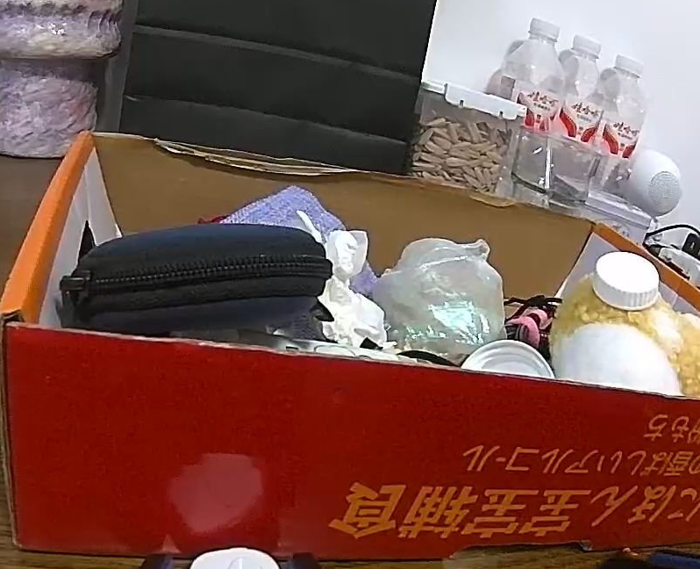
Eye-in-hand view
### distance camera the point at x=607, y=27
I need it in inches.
28 in.

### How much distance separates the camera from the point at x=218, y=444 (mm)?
151 mm.

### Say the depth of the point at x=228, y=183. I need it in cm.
36 cm.

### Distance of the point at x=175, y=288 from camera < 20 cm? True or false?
True.

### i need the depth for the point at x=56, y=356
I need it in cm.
13 cm.

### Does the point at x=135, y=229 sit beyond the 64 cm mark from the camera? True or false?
False.

